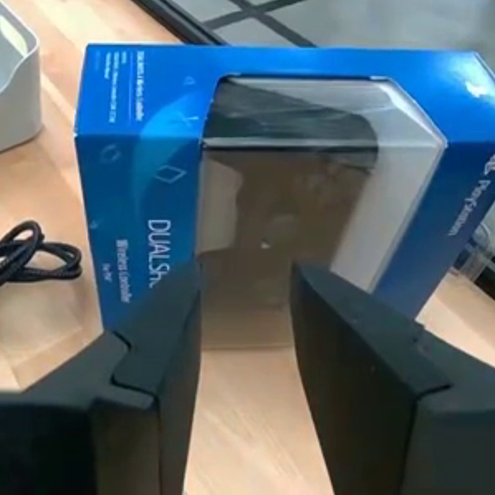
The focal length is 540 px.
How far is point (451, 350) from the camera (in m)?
0.07
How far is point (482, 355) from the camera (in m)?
0.34
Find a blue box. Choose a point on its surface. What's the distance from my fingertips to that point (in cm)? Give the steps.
Where the fingertips would meet: at (248, 296), depth ≈ 10.9 cm
Blue box: at (139, 154), depth ≈ 20.5 cm
Forward = object depth - fingertip depth = 20.5 - 10.9 = 9.6 cm
Right of the fingertips ≈ -3.2 cm
Down from the fingertips ≈ -3.8 cm
Distance = sqrt(forward^2 + right^2 + down^2) = sqrt(9.6^2 + (-3.2)^2 + (-3.8)^2) = 10.8 cm
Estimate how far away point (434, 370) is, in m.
0.07
